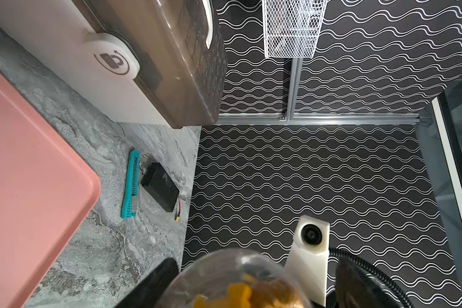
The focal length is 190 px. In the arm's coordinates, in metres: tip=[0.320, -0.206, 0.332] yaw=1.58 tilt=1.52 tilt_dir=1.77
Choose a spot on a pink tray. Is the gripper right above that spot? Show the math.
Pink tray: pixel (43, 191)
Where the gripper would land: (258, 269)
Error right in the image ≈ 0.155 m, ignoring height (the point only appears left of the landing spot because of the viewpoint)
Error up in the image ≈ -0.038 m, ignoring height (the point only appears above the landing spot because of the viewpoint)
Image right, in the arm's axes = (cos(yaw), sin(yaw)) = (cos(1.58), sin(1.58)) = (-0.009, 1.000)
Image up, in the arm's axes = (-sin(yaw), cos(yaw)) = (-1.000, -0.009)
Move = error right × image right + error up × image up = 0.155 × (-0.009, 1.000) + (-0.038) × (-1.000, -0.009) = (0.037, 0.155) m
Target = tip + move = (0.320, -0.206) + (0.037, 0.155) = (0.357, -0.051) m
Length of the move = √(0.037² + 0.155²) = 0.159 m
Lined up (within 0.02 m)? 0.159 ≥ 0.02, so no
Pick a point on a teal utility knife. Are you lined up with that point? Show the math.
Teal utility knife: pixel (129, 209)
Where the gripper would land: (258, 269)
Error right in the image ≈ 0.284 m, ignoring height (the point only appears left of the landing spot because of the viewpoint)
Error up in the image ≈ -0.136 m, ignoring height (the point only appears above the landing spot because of the viewpoint)
Image right, in the arm's axes = (cos(yaw), sin(yaw)) = (cos(1.58), sin(1.58)) = (-0.009, 1.000)
Image up, in the arm's axes = (-sin(yaw), cos(yaw)) = (-1.000, -0.009)
Move = error right × image right + error up × image up = 0.284 × (-0.009, 1.000) + (-0.136) × (-1.000, -0.009) = (0.133, 0.285) m
Target = tip + move = (0.320, -0.206) + (0.133, 0.285) = (0.453, 0.079) m
Length of the move = √(0.133² + 0.285²) = 0.315 m
Lined up (within 0.02 m)? 0.315 ≥ 0.02, so no
